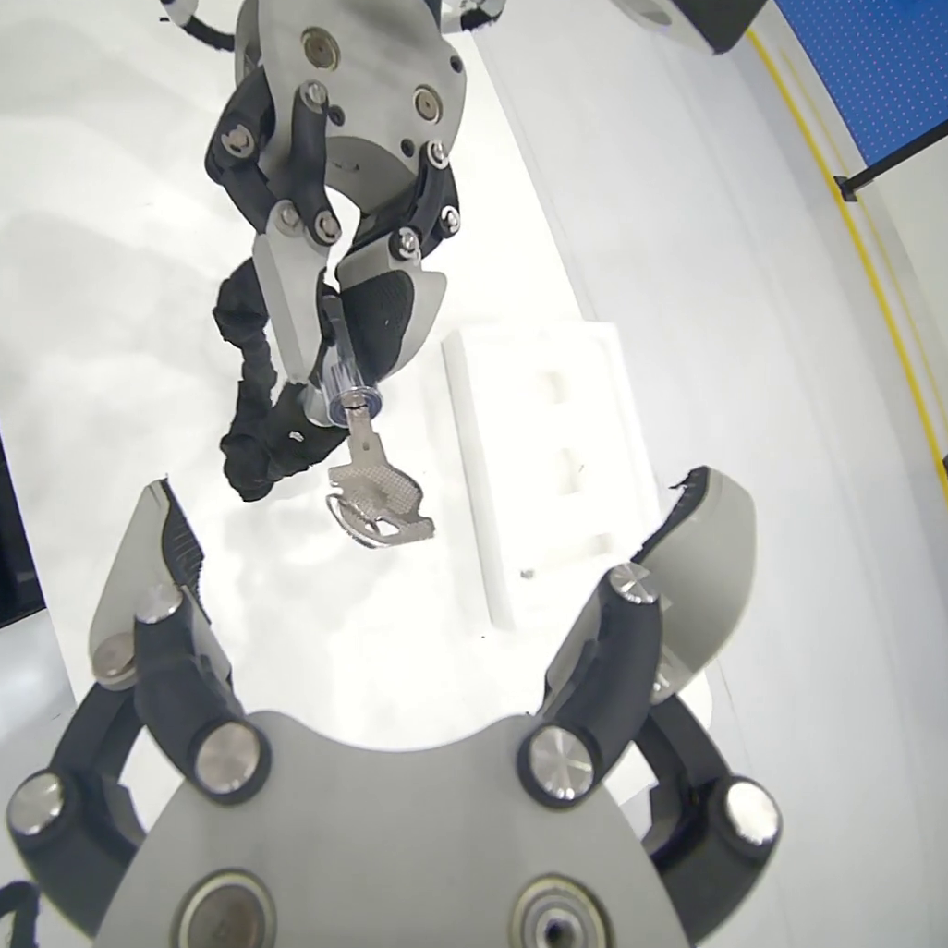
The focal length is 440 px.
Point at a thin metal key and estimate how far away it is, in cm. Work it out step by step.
Position in the image: (378, 499)
Opposite edges: (331, 509), (395, 467)
Size in the image = sqrt((395 - 331)^2 + (509 - 467)^2) = 77 px
Real size ≈ 2.4 cm
Depth = focal length * real size / size in the image = 440 * 2.4 / 77 = 13.7 cm
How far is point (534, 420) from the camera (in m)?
0.462
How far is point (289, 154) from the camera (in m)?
0.130
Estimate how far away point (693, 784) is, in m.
0.070
